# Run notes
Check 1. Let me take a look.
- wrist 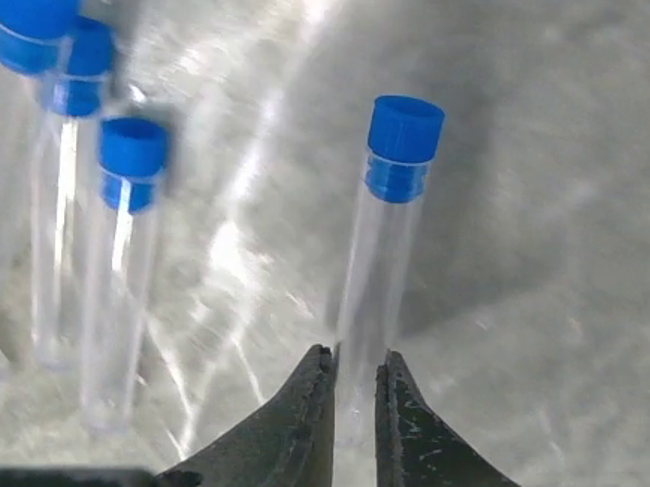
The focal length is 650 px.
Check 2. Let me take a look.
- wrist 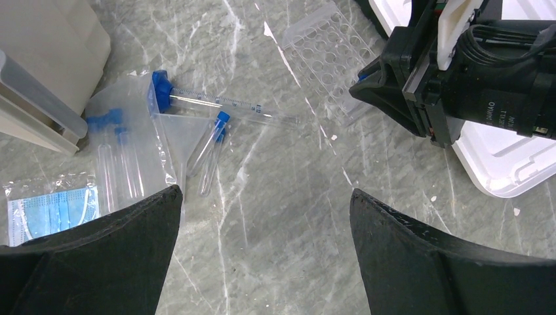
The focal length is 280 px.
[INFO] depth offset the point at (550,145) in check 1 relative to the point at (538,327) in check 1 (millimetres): -20
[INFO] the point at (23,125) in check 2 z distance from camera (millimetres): 238
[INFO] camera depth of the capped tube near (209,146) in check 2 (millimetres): 335
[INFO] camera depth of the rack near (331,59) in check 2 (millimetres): 364
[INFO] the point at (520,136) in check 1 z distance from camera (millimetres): 131
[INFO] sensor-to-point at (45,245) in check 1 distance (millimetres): 157
